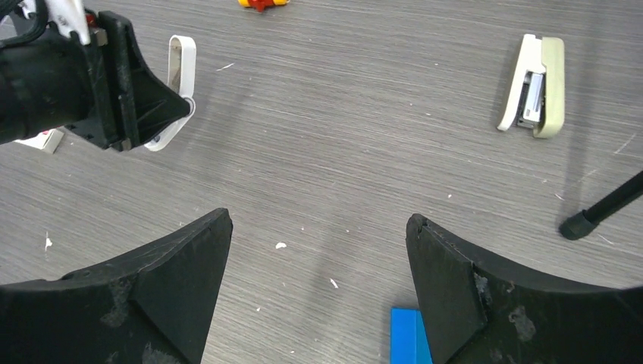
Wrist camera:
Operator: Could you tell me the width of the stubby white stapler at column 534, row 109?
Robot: That'd be about 46 millimeters.
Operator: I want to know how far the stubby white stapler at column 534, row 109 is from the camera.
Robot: 303 millimeters or so.
